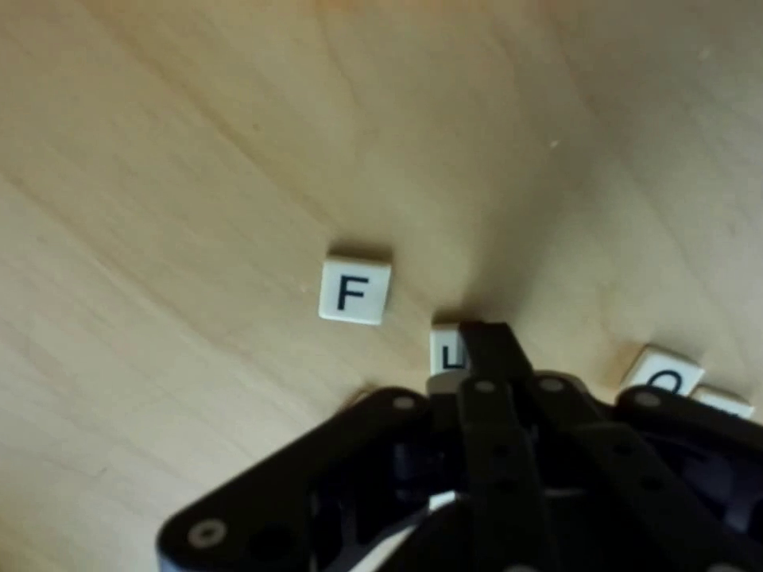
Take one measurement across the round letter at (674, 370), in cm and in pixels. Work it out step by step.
Real size: about 2.2 cm
Endpoints: (631, 366), (703, 374)
Apparent size = sqrt((703 - 631)^2 + (374 - 366)^2) = 72 px
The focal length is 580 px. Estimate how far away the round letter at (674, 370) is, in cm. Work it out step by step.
Depth = focal length * real size / apparent size = 580 * 2.2 / 72 = 17.7 cm
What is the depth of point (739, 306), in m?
0.171
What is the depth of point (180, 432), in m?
0.194
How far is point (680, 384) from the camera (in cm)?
17.8
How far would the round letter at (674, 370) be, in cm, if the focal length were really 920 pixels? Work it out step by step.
Depth = focal length * real size / apparent size = 920 * 2.2 / 72 = 28.1 cm
